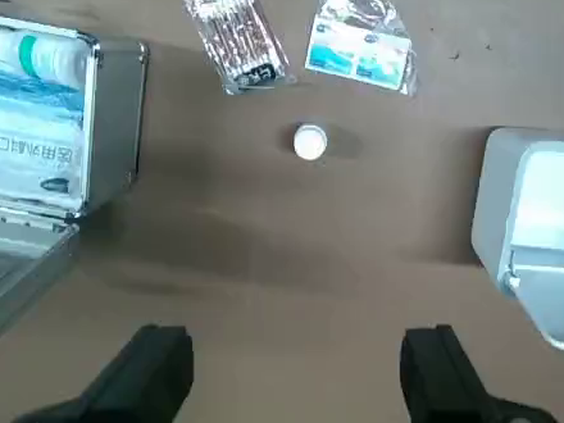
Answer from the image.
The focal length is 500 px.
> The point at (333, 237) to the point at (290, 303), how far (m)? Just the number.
0.096
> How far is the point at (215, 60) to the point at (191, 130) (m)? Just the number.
0.078
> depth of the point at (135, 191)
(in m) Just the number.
0.569
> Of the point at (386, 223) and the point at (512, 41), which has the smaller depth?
point at (512, 41)
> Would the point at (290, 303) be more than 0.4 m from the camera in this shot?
yes
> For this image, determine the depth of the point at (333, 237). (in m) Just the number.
0.560
